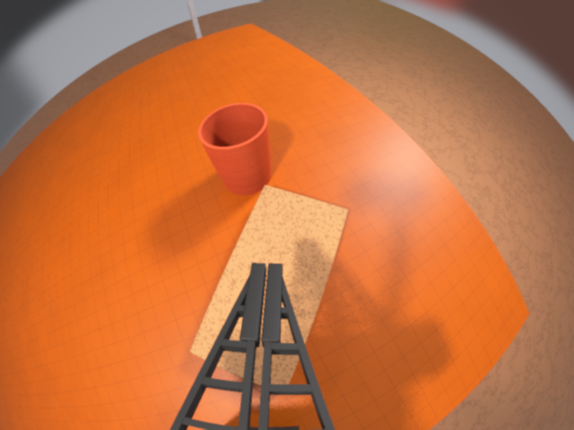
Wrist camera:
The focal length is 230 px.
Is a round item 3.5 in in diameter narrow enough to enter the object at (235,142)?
No.
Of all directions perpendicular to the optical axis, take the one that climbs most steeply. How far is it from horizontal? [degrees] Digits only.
27
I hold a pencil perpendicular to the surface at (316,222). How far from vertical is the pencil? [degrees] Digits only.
0
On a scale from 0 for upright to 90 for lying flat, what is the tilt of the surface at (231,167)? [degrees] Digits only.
2
